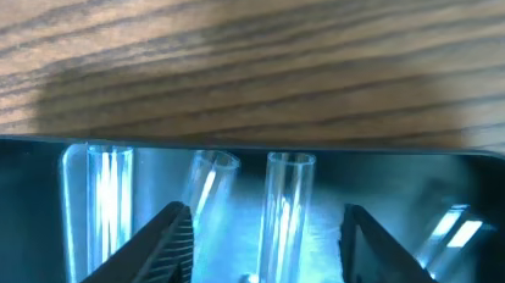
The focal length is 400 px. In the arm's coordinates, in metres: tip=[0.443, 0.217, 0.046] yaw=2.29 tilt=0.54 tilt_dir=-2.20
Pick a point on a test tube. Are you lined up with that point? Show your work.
Test tube: at (292, 166)
Where the gripper would land: (296, 172)
Error right in the picture ≈ -0.002 m
Error up in the picture ≈ 0.003 m
Picture right, in the arm's axes = (cos(yaw), sin(yaw)) = (cos(2.29), sin(2.29)) = (-0.659, 0.752)
Picture up, in the arm's axes = (-sin(yaw), cos(yaw)) = (-0.752, -0.659)
Move = error right · picture right + error up · picture up = -0.002 · (-0.659, 0.752) + 0.003 · (-0.752, -0.659) = (-0.001, -0.003) m
Goal = tip + move = (0.443, 0.217) + (-0.001, -0.003) = (0.442, 0.214) m
Length of the move = √((-0.001)² + (-0.003)²) = 0.003 m
Lined up (within 0.02 m)? 0.003 < 0.02, so yes
